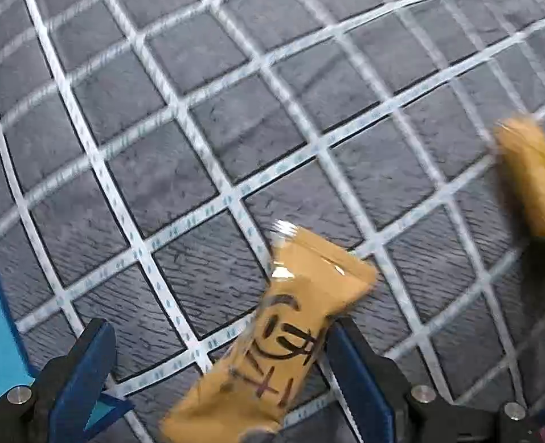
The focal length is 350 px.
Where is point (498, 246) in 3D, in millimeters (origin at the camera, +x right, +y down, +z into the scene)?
(98, 10, 128)

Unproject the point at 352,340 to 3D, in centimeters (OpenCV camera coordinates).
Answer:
(2.4, 3.5, 9.8)

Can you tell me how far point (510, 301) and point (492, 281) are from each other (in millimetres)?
15

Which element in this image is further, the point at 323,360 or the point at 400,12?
the point at 400,12

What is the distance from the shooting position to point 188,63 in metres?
0.127

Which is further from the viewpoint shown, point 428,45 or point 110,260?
point 428,45

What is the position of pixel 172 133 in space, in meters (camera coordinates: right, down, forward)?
(-0.036, -0.033, 0.123)

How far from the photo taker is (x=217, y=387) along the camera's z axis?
0.108 meters

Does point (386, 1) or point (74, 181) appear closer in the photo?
point (74, 181)

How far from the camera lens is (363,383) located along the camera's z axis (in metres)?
0.083

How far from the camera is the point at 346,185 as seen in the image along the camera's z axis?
12.5 cm

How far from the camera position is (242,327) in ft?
0.381

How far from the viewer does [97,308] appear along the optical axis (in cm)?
11.3

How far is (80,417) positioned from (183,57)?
0.132 meters

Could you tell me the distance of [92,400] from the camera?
81 mm

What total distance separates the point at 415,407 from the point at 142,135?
0.124 m

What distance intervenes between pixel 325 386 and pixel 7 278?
0.132m

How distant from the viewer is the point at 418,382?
0.119 meters

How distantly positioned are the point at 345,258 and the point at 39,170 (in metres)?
0.123

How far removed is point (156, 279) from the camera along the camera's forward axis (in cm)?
11.6

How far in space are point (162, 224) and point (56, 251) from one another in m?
0.044
